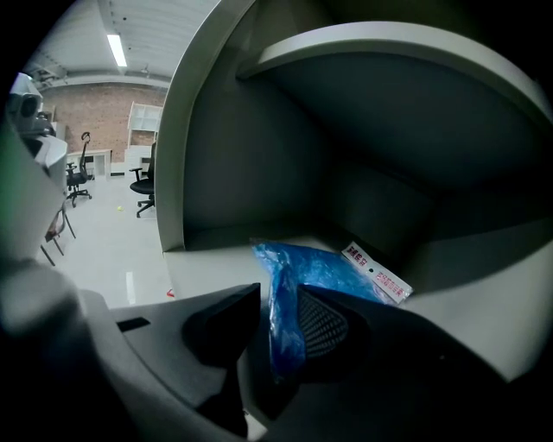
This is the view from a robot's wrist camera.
How far into the scene is the flat white header card near <376, 274>, counting from the camera? A rough figure will do.
Answer:
It's roughly 16 cm from the lens.
Next, the distance between the flat white header card near <376, 274> and point <288, 170>. A rough figure will do.
Answer:
They're about 23 cm apart.
Depth of the compartment floor near <217, 251> from the viewer? A rough figure will do.
Answer:
It's about 14 cm away.
Would you say point <216, 222> lies more than 10 cm from where the camera is?
Answer:
Yes.
